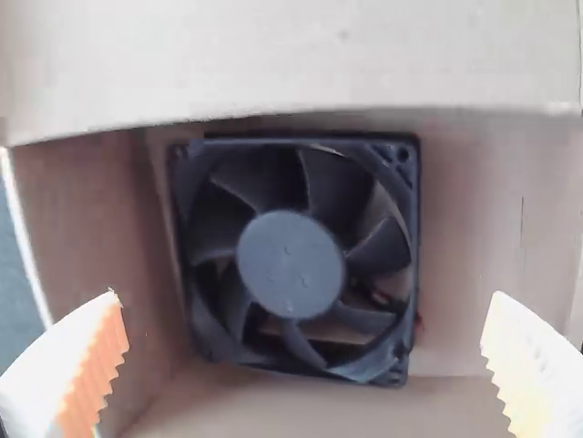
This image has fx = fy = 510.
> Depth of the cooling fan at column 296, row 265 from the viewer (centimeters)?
18 centimeters
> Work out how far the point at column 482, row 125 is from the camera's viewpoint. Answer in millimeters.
180 millimeters
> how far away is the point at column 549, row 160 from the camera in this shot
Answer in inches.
7 inches
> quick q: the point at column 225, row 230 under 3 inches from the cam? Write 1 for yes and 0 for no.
0
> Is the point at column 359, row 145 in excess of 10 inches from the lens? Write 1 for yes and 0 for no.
0
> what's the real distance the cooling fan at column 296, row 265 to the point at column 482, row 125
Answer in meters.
0.09 meters
